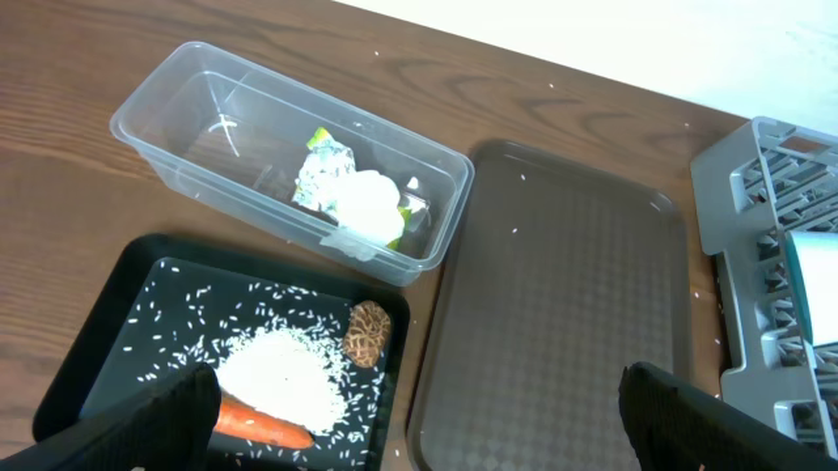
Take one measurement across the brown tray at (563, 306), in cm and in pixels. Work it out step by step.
True size ≈ 30.4 cm
Opposite edges: (439, 299), (689, 358)
Size in the image = √((689 − 439)² + (358 − 299)²) = 257 px
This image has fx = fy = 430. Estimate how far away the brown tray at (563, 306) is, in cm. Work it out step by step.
Distance from the camera = focal length × true size ÷ size in the image = 430 × 30.4 ÷ 257 = 50.9 cm
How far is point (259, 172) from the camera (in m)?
0.482
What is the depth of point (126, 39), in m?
0.524
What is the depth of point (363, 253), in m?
0.396
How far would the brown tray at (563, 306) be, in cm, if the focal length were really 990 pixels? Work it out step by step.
Distance from the camera = focal length × true size ÷ size in the image = 990 × 30.4 ÷ 257 = 117.1 cm
